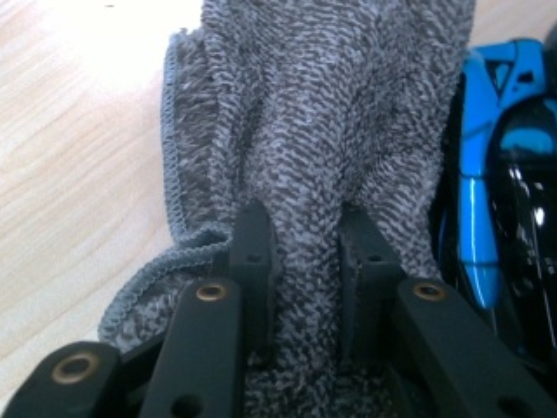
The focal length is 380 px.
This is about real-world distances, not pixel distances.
What's the spatial distance between the spot at pixel [218, 239] and the spot at pixel [481, 178]? Roughly is fine.
=> around 73 mm
depth check: the spot at pixel [42, 182] beyond the spot at pixel [218, 239]? (Y/N)
=> Y
Could you work out the distance between the spot at pixel [420, 384] and the spot at pixel [13, 359]? Roughly is fine.
=> around 117 mm
Quick one: the spot at pixel [481, 178] nearer the lens than the spot at pixel [420, 384]? (Y/N)
=> N
If I drew a straight line from the spot at pixel [505, 248] to the spot at pixel [42, 182], how long would it be? Roughly is fine.
=> around 149 mm
What's nearer the camera in this picture, the spot at pixel [509, 44] or the spot at pixel [505, 248]?
=> the spot at pixel [505, 248]
I'd like the distance from the camera to the spot at pixel [13, 359]. Roughly is fine.
=> around 111 mm
